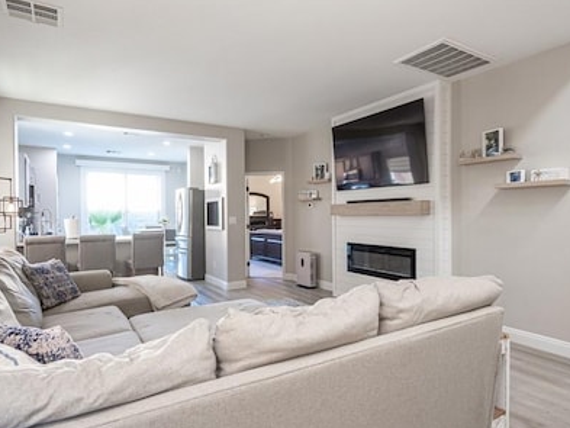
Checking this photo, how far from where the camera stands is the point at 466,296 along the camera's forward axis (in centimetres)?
174

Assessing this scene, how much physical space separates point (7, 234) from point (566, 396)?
5.82 meters

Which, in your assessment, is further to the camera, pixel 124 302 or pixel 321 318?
pixel 124 302

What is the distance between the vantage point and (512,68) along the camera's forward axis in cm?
349

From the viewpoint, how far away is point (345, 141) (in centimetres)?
523

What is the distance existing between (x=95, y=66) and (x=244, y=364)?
3.49 m

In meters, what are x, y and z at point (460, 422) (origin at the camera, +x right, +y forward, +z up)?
(0.84, 1.70, -0.99)

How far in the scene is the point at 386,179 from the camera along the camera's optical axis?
15.3 feet

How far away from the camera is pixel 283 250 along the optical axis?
7.18 metres

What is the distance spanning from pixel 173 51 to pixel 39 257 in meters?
3.07

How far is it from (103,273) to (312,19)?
317 centimetres

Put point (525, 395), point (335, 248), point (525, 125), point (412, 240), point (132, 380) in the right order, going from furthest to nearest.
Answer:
point (335, 248) > point (412, 240) > point (525, 125) > point (525, 395) > point (132, 380)

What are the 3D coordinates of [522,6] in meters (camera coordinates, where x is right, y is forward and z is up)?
(1.66, 2.51, 1.43)

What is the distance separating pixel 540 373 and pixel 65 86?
5.30 meters

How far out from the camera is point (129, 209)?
10.7 metres

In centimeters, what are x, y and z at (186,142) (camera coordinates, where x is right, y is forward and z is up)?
(-194, 765, 141)

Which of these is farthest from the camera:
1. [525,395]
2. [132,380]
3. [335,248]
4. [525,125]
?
[335,248]

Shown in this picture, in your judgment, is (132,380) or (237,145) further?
(237,145)

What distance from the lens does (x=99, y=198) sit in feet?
33.9

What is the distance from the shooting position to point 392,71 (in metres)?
3.76

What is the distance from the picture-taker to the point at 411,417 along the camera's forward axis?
1.51 metres

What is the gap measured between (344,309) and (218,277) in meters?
5.46

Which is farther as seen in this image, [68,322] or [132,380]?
[68,322]
